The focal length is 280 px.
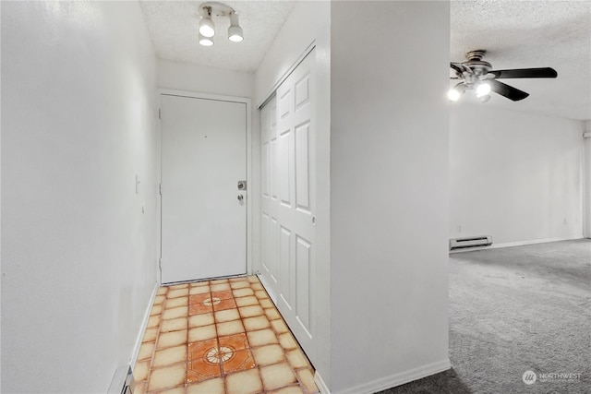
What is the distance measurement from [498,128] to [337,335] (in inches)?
209

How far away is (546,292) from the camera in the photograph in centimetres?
288

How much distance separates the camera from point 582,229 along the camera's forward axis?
5996 mm

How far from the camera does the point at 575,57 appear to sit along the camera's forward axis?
2.97 m

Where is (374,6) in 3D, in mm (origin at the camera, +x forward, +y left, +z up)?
(1448, -402, 968)

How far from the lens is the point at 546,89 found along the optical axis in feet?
13.1

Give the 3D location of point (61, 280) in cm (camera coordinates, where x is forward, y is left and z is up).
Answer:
(86, 71, -25)

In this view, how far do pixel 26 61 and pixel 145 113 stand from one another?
167cm

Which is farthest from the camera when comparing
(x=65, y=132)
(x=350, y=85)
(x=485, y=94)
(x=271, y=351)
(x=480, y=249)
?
(x=480, y=249)

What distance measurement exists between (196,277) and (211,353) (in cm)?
138

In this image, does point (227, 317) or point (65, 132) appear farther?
point (227, 317)

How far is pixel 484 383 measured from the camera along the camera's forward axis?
1549mm

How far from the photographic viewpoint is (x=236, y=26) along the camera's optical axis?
2.08 m

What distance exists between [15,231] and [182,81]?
2.74 meters

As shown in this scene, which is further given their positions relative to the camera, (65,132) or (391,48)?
(391,48)

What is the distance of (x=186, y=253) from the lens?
3061 mm

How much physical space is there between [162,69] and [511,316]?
12.9 feet

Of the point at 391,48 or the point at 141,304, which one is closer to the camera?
the point at 391,48

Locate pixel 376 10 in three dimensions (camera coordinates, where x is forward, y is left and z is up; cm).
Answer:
(145, -41, 95)

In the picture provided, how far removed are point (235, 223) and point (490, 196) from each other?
4486 millimetres

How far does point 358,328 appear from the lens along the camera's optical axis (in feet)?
4.83

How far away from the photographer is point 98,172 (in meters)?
1.18

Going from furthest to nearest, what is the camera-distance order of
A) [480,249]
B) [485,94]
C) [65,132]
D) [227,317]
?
[480,249] > [485,94] > [227,317] > [65,132]
